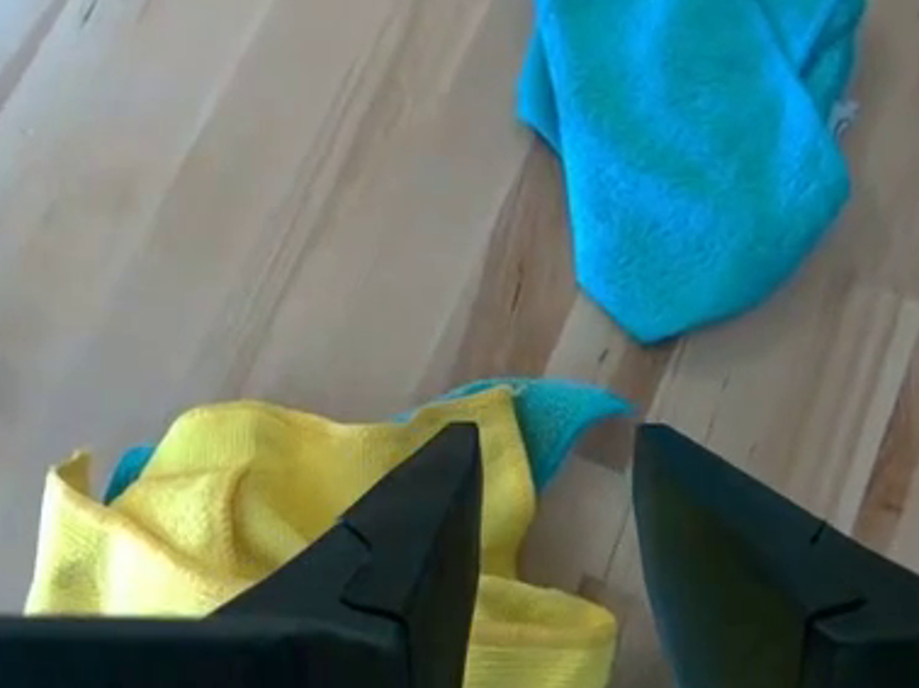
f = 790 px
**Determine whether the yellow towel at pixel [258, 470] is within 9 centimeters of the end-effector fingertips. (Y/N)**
N

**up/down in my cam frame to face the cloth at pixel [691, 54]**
up

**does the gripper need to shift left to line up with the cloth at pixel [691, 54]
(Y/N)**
N

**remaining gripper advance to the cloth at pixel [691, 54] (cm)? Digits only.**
24.0

